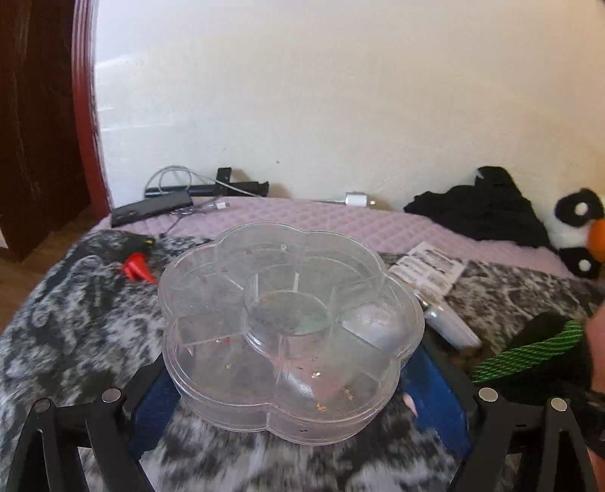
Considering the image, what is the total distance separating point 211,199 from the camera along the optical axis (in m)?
0.487

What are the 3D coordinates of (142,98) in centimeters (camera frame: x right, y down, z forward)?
(-36.8, -36.3, 45.4)

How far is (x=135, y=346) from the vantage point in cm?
22.0

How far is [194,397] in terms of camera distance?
0.075 m

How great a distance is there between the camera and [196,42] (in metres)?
0.383

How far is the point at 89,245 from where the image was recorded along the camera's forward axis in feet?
1.112

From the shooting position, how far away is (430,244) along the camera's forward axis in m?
0.429

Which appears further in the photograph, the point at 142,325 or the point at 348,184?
the point at 348,184

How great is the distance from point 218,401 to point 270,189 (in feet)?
1.776

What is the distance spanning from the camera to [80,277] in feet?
0.919

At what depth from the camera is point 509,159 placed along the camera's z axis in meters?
0.456

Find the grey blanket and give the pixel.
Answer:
[76,322]

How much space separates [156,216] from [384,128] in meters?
0.483

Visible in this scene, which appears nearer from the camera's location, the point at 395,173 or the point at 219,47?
the point at 219,47

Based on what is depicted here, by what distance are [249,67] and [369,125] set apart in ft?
0.903

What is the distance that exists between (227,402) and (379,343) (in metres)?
0.062

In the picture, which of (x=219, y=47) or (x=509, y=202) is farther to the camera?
(x=509, y=202)

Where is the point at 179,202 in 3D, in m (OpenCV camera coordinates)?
(-0.230, -0.096, 0.460)
